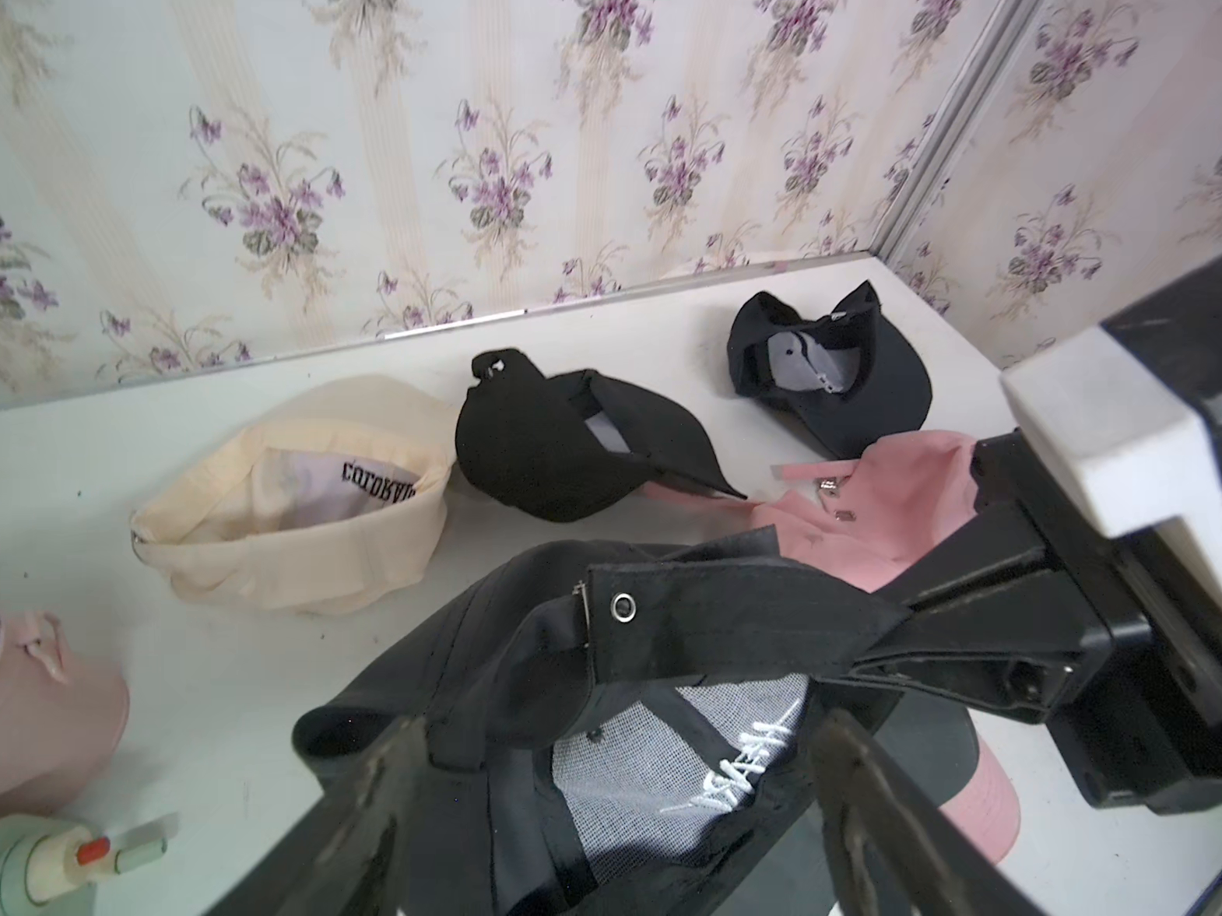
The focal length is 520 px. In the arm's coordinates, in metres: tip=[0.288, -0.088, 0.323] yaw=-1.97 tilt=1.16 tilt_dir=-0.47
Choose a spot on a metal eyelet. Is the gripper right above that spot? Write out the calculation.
Metal eyelet: pixel (624, 608)
Spot straight below the gripper: (570, 824)
Gap right in the image ≈ 0.006 m
Gap up in the image ≈ 0.039 m
Image right, in the arm's axes = (cos(yaw), sin(yaw)) = (cos(-1.97), sin(-1.97)) = (-0.389, -0.921)
Image up, in the arm's axes = (-sin(yaw), cos(yaw)) = (0.921, -0.389)
Move = gap right × image right + gap up × image up = 0.006 × (-0.389, -0.921) + 0.039 × (0.921, -0.389) = (0.034, -0.021) m
New position = tip + move = (0.288, -0.088) + (0.034, -0.021) = (0.322, -0.109) m
Length of the move = √(0.034² + (-0.021)²) = 0.040 m
Lined up (within 0.02 m)? 0.040 ≥ 0.02, so no
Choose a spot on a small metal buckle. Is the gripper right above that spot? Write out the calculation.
Small metal buckle: pixel (579, 601)
Spot straight below the gripper: (570, 824)
Gap right in the image ≈ -0.007 m
Gap up in the image ≈ 0.043 m
Image right, in the arm's axes = (cos(yaw), sin(yaw)) = (cos(-1.97), sin(-1.97)) = (-0.389, -0.921)
Image up, in the arm's axes = (-sin(yaw), cos(yaw)) = (0.921, -0.389)
Move = gap right × image right + gap up × image up = -0.007 × (-0.389, -0.921) + 0.043 × (0.921, -0.389) = (0.042, -0.010) m
New position = tip + move = (0.288, -0.088) + (0.042, -0.010) = (0.330, -0.098) m
Length of the move = √(0.042² + (-0.010)²) = 0.043 m
Lined up (within 0.02 m)? 0.043 ≥ 0.02, so no
